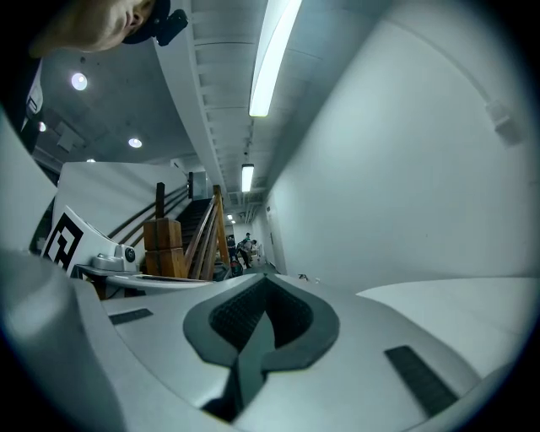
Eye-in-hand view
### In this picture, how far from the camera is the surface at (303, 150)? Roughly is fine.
Approximately 146 cm.

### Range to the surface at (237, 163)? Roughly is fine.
It's roughly 243 cm from the lens.

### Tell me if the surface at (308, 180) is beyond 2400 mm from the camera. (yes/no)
No.

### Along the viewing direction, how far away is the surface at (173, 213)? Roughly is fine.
Maybe 304 cm.

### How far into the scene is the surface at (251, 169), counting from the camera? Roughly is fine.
About 213 cm.

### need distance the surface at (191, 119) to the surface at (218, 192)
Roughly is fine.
roughly 181 cm

